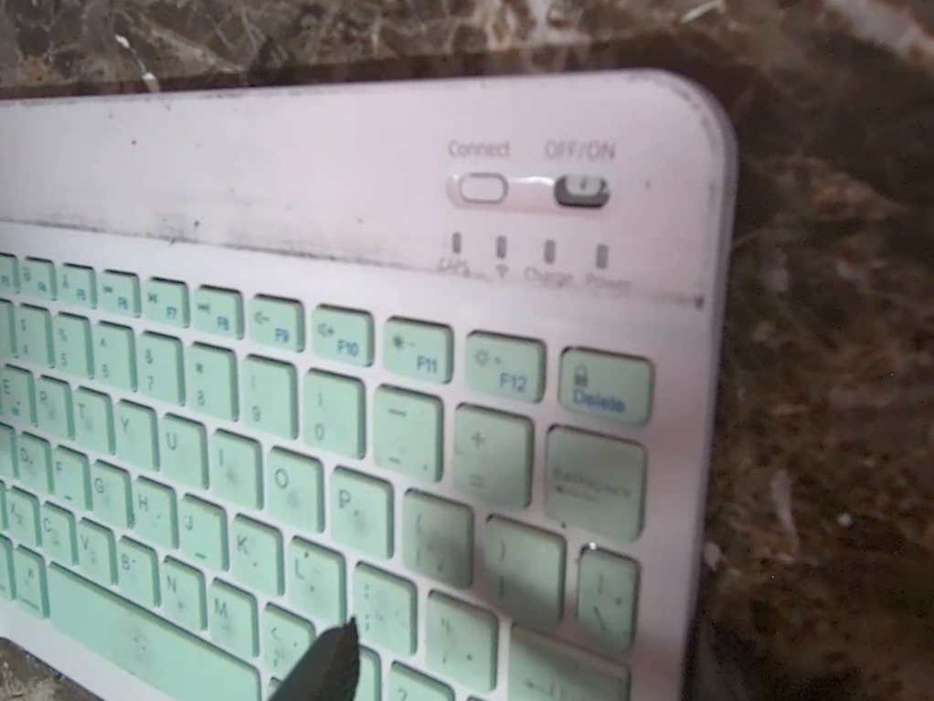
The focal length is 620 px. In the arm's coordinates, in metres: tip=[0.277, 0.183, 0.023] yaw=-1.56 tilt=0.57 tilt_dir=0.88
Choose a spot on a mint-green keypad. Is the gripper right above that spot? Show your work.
Mint-green keypad: pixel (408, 416)
Spot straight below the gripper: (528, 645)
Error right in the picture ≈ -0.022 m
Error up in the picture ≈ 0.032 m
Picture right, in the arm's axes = (cos(yaw), sin(yaw)) = (cos(-1.56), sin(-1.56)) = (0.011, -1.000)
Picture up, in the arm's axes = (-sin(yaw), cos(yaw)) = (1.000, 0.011)
Move = error right · picture right + error up · picture up = -0.022 · (0.011, -1.000) + 0.032 · (1.000, 0.011) = (0.032, 0.022) m
New position = tip + move = (0.277, 0.183) + (0.032, 0.022) = (0.309, 0.205) m
Length of the move = √(0.032² + 0.022²) = 0.039 m
Lined up (within 0.02 m)? 0.039 ≥ 0.02, so no
